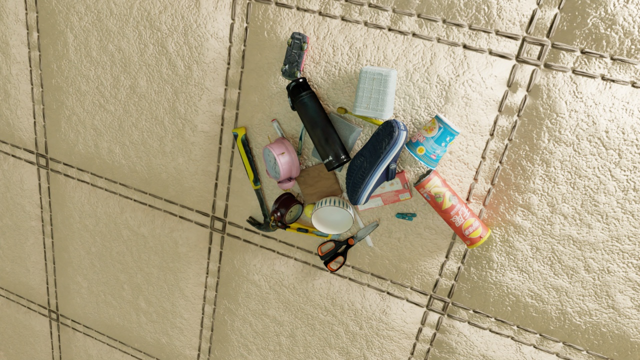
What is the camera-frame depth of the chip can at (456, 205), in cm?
114.6
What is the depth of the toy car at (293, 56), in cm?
115.7
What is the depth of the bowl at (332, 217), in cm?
125.4
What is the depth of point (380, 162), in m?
1.099
